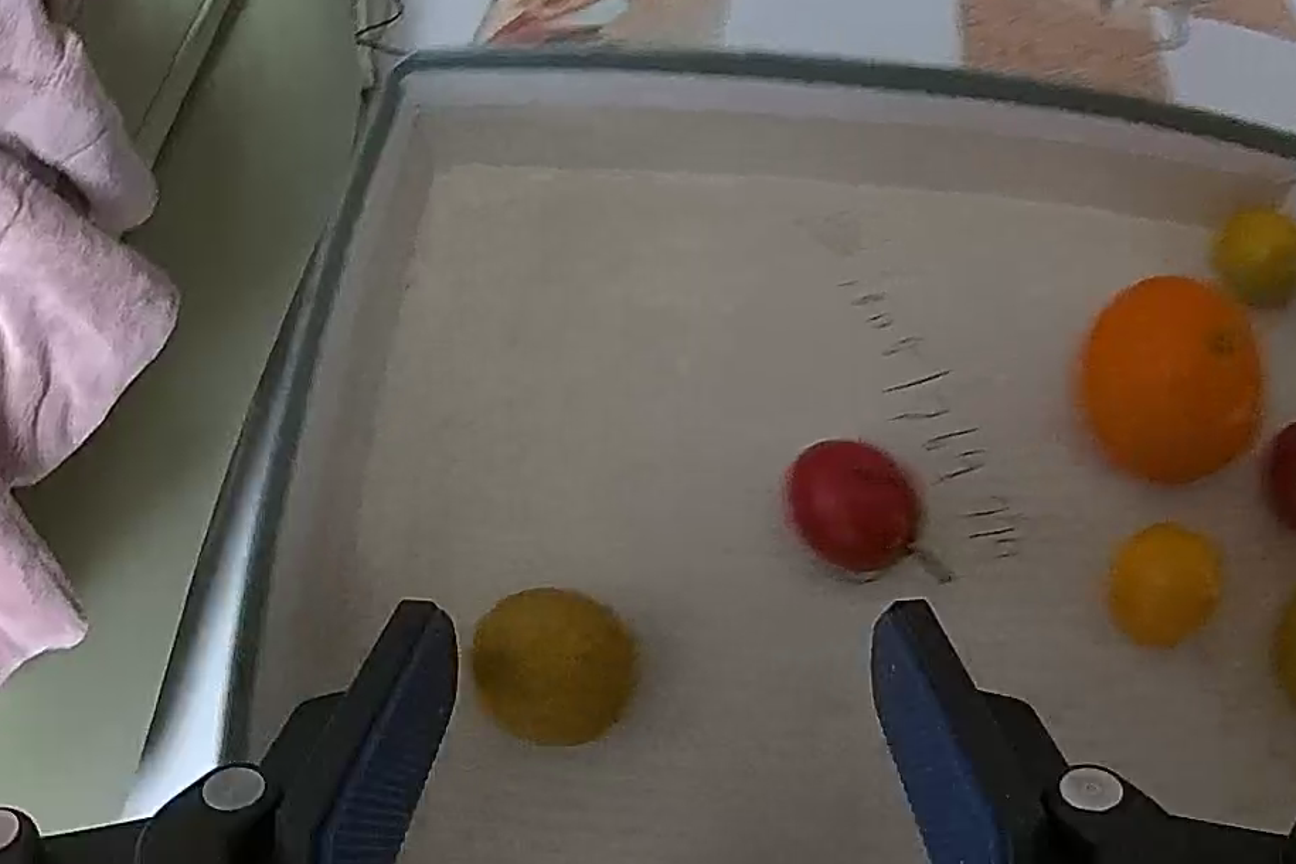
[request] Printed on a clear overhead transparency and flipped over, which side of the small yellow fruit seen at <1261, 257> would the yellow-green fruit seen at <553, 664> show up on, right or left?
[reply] right
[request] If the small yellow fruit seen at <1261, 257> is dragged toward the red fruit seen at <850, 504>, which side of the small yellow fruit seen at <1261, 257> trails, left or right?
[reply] right
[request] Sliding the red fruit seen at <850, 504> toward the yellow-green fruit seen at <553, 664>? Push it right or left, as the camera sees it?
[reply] left
